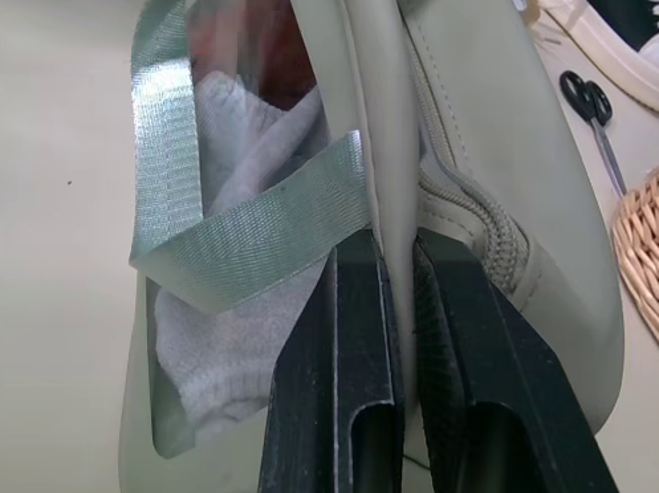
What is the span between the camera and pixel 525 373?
0.207ft

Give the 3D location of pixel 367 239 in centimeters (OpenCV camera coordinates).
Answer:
(0.6, -0.1, 8.7)

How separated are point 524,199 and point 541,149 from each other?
1.6 centimetres

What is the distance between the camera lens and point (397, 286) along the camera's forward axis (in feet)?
0.271

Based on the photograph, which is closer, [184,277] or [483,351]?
[483,351]

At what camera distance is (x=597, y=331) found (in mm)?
104

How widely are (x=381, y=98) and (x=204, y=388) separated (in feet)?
0.325

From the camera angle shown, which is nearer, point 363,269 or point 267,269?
point 363,269

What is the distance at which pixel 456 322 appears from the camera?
0.068 metres

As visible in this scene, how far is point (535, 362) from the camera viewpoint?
6.4 cm

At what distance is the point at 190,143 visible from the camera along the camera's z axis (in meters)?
0.171

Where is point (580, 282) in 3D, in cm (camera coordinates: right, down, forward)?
(5.0, 0.7, 10.5)

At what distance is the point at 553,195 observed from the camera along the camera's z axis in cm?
11.4

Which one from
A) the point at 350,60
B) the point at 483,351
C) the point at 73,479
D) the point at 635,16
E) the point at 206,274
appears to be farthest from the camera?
the point at 635,16

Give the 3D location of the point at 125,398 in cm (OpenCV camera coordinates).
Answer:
(-7.2, 5.3, 18.7)

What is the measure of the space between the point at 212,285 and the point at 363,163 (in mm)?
57

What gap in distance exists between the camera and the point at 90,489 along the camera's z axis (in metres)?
0.172

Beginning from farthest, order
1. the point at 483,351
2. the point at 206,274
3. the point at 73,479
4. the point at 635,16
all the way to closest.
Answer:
the point at 635,16
the point at 73,479
the point at 206,274
the point at 483,351

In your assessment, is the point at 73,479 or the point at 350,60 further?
the point at 73,479

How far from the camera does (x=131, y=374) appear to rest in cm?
18.8

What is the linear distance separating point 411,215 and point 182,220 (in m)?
0.092

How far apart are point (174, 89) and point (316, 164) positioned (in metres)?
0.094
